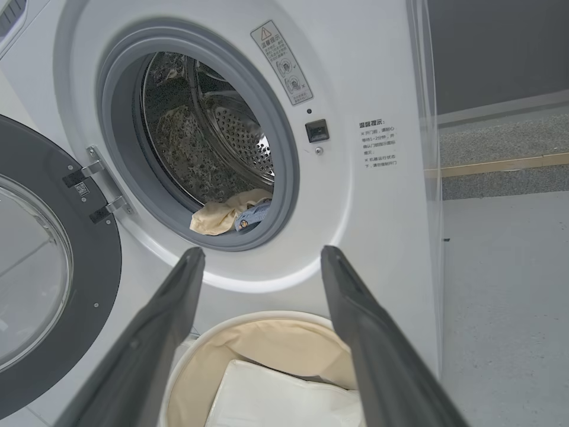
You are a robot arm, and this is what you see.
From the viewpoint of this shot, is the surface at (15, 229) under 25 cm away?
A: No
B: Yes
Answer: A
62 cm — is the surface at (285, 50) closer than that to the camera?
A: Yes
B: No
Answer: A
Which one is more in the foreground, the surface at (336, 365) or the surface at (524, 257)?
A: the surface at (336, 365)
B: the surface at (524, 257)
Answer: A
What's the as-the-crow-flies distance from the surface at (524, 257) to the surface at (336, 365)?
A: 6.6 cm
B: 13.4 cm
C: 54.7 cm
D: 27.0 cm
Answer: C
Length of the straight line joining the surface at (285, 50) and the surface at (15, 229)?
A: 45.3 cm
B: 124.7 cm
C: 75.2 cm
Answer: A
